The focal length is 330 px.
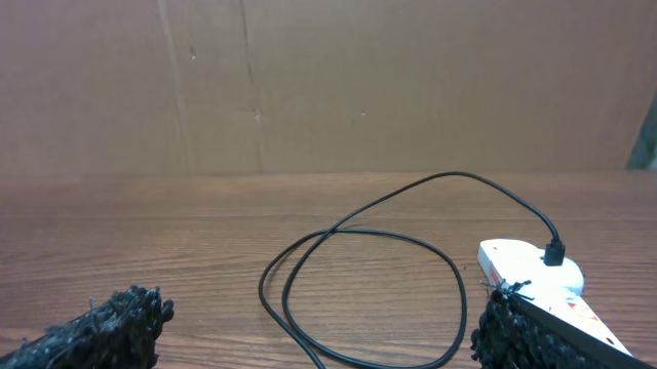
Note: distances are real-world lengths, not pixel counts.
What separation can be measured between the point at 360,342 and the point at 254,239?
0.209 meters

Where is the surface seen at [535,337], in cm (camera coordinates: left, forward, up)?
(-4.7, 7.4, -3.5)

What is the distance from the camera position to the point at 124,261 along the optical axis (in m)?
0.418

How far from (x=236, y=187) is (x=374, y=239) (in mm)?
285

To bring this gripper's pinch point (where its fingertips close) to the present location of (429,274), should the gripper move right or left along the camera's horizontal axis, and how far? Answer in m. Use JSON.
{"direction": "right", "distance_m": 0.115}

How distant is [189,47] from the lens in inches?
22.18

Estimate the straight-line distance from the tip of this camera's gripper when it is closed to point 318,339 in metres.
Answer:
0.230

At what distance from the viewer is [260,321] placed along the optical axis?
321mm

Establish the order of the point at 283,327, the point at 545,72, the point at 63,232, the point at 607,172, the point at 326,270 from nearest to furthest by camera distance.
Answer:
the point at 283,327 < the point at 326,270 < the point at 63,232 < the point at 545,72 < the point at 607,172

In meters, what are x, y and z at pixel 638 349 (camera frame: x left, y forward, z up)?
(-0.257, 0.273, -0.137)

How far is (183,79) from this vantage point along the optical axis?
23.12 inches

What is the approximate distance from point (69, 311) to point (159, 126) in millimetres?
374

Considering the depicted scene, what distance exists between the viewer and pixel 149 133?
63.6 centimetres

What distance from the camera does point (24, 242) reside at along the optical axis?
0.473 m

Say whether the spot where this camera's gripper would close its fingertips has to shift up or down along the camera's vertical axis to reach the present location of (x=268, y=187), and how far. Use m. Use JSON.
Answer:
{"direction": "up", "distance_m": 0.027}

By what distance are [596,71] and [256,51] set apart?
0.551 meters

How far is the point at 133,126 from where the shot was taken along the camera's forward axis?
632mm

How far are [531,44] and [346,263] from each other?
17.65 inches

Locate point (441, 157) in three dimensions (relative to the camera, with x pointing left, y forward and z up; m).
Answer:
(-0.212, 0.607, 0.047)

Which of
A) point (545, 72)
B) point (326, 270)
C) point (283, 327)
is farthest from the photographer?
point (545, 72)

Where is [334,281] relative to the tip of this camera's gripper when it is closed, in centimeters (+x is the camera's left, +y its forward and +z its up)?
(-1.0, 27.1, -7.3)

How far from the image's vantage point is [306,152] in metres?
0.625

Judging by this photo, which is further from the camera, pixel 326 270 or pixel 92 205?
pixel 92 205

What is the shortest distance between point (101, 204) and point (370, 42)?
528mm

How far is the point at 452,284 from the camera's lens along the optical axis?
35.1cm

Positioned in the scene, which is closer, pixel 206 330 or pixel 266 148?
pixel 206 330

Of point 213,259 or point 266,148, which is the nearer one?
point 213,259
